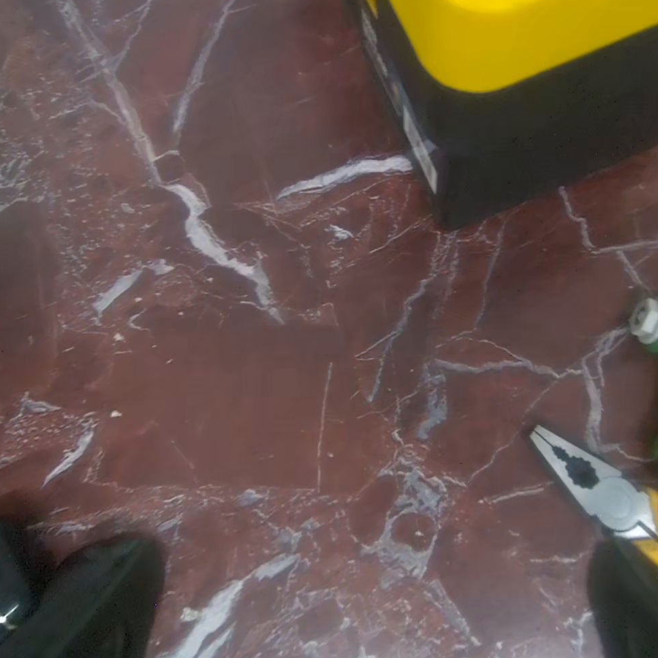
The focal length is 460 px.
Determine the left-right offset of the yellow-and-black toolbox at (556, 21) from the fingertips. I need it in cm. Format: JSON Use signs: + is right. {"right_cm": 4.6}
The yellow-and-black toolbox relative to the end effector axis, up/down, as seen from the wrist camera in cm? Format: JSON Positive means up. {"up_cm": 9.5}
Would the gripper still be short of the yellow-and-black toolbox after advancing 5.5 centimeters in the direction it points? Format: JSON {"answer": true}
